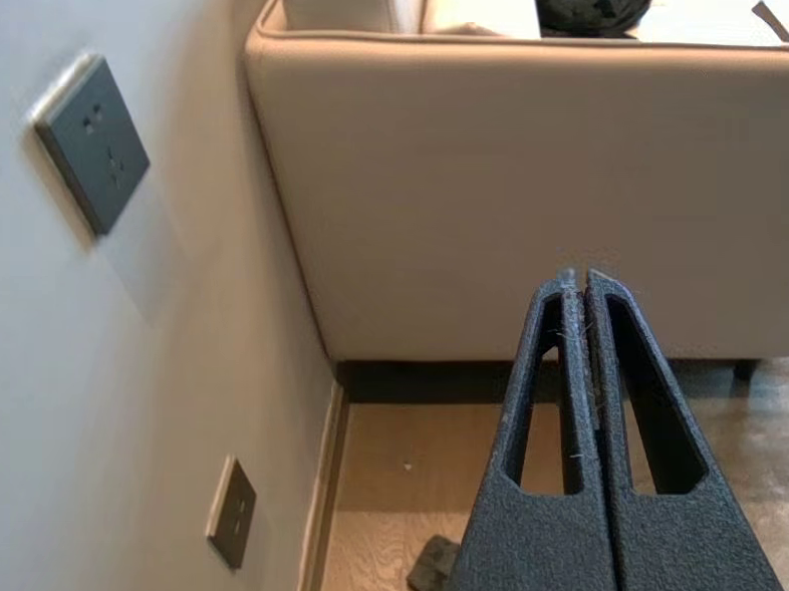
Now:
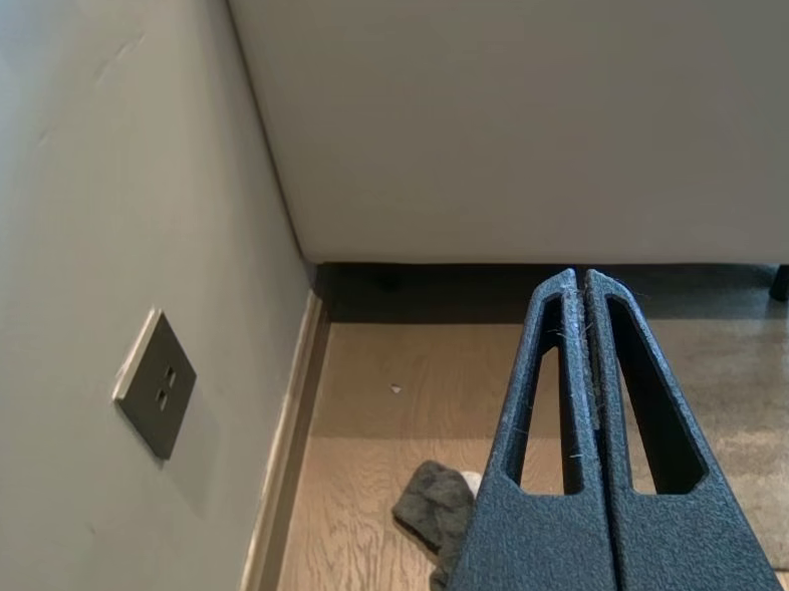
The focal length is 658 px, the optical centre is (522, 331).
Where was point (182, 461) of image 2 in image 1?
[247, 564]
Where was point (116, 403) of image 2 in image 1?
[208, 538]
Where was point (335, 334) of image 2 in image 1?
[354, 415]
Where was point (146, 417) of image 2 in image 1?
[225, 540]
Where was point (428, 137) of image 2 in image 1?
[436, 274]
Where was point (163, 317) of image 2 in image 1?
[236, 462]
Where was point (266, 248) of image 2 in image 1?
[302, 365]
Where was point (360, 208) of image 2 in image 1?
[379, 323]
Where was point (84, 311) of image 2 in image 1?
[192, 486]
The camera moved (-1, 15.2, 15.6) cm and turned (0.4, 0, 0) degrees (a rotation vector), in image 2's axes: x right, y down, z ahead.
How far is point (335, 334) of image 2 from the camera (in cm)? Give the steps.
Same point in image 1: (354, 415)
Lens distortion: small
Corrected for the turn = (354, 415) rotated by (-0.4, 0, 0) degrees = (354, 420)
Shift in y = 420 - 334 = 86 px
Pixels from centre = 420 - 331 = 89 px
Depth = (focal length * move down - pixels from centre * move ahead) / shift = (658 * 15.2 - 89 * 15.6) / 86 = (10001.6 - 1388.4) / 86 = 8613.2 / 86 = 100.2 cm
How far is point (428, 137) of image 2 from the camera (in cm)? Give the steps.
Same point in image 1: (436, 274)
Lens distortion: small
Corrected for the turn = (436, 274) rotated by (-0.4, 0, 0) degrees = (436, 279)
Shift in y = 279 - 137 = 142 px
Pixels from centre = 279 - 331 = -52 px
Depth = (focal length * move down - pixels from centre * move ahead) / shift = (658 * 15.2 - (-52) * 15.6) / 142 = (10001.6 - (-811.2)) / 142 = 10812.8 / 142 = 76.1 cm
